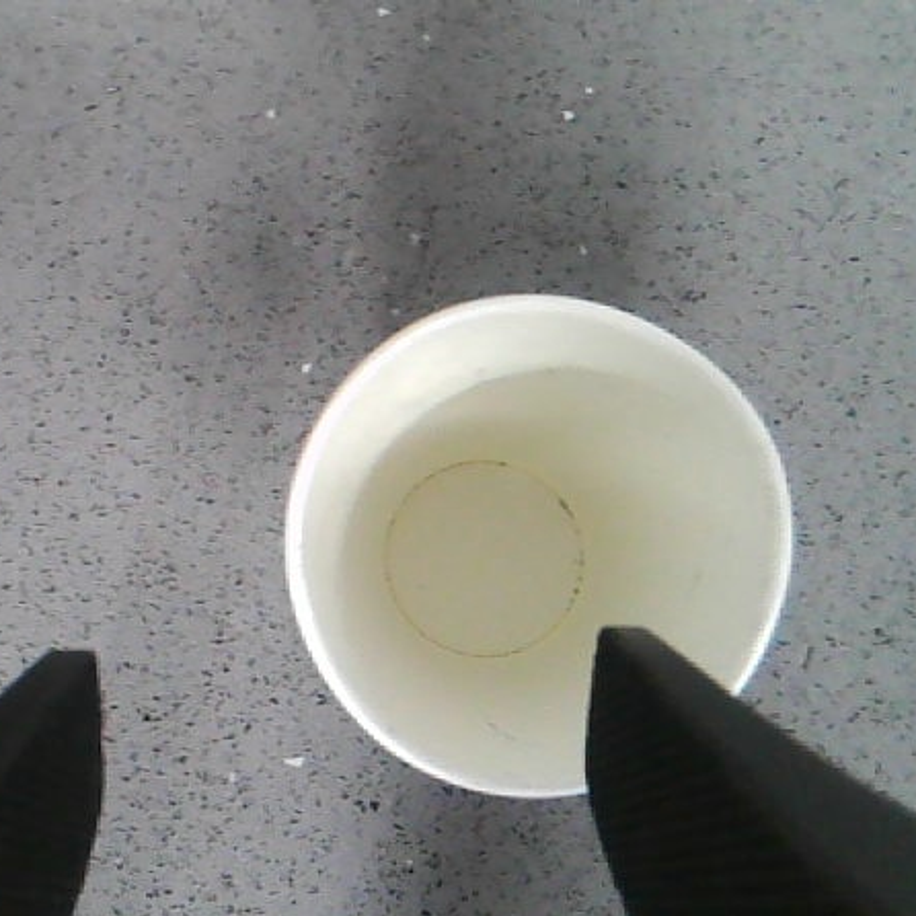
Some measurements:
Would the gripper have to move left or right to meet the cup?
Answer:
Right
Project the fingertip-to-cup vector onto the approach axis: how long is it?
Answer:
181 millimeters
